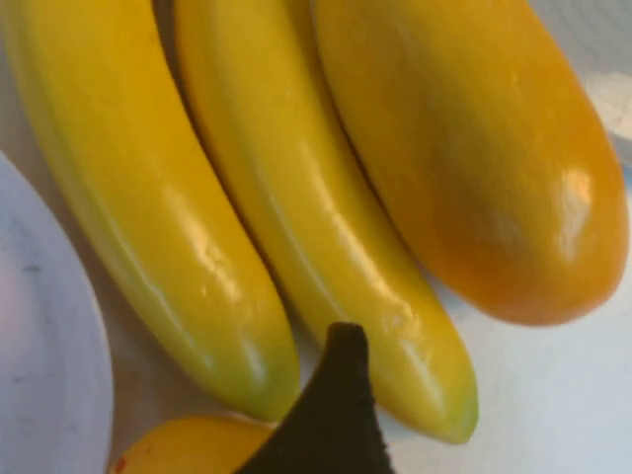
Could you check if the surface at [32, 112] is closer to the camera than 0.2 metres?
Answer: Yes
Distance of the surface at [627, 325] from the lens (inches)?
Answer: 8.3 inches
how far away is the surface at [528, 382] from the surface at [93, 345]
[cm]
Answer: 14.0 centimetres
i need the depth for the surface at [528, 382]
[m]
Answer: 0.203 metres
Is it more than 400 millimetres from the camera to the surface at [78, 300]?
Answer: No
